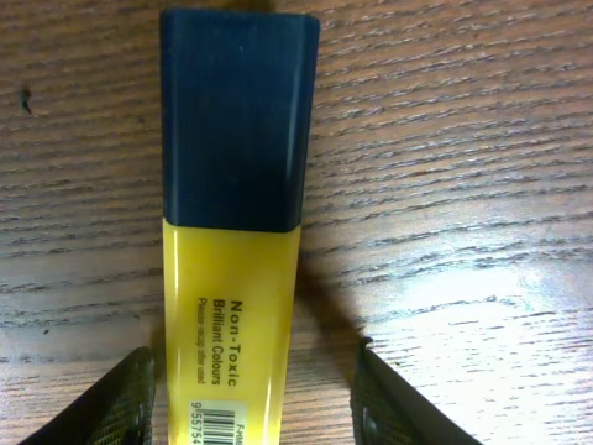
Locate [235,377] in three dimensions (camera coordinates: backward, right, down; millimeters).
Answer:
(-79, -12, 31)

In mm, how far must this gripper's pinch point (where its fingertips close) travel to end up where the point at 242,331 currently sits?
24

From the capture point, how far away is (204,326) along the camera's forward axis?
7.4cm

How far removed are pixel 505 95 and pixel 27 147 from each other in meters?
0.097

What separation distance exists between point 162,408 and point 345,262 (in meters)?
0.061

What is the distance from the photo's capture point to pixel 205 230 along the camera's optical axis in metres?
0.067

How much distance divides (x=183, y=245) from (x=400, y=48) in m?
0.055

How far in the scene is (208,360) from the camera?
3.02 inches

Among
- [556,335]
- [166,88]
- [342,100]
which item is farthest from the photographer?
[556,335]

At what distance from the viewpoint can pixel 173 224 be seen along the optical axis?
0.067 metres

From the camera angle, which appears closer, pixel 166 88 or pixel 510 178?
pixel 166 88

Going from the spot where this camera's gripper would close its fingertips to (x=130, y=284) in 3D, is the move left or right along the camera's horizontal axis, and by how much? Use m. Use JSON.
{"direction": "left", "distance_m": 0.028}

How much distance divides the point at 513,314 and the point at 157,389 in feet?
0.287

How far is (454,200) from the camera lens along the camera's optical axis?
0.088 m

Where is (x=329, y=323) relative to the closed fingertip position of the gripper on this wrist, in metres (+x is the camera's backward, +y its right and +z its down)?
(-0.001, 0.018, -0.011)

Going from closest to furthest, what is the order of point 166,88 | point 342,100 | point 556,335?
point 166,88 < point 342,100 < point 556,335

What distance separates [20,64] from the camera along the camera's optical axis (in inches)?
2.85

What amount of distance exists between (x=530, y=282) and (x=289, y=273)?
0.058 meters

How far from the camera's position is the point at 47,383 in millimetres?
96

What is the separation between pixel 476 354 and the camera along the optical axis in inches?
3.98

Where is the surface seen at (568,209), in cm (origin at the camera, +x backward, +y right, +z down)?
(-9.0, 5.7, -0.3)

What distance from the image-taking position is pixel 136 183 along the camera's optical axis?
82mm

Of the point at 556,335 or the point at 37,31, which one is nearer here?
the point at 37,31

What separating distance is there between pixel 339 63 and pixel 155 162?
4.1cm

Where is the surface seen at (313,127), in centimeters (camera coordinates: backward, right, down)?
(-8.1, 0.3, -1.9)

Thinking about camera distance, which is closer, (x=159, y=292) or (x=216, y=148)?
(x=216, y=148)
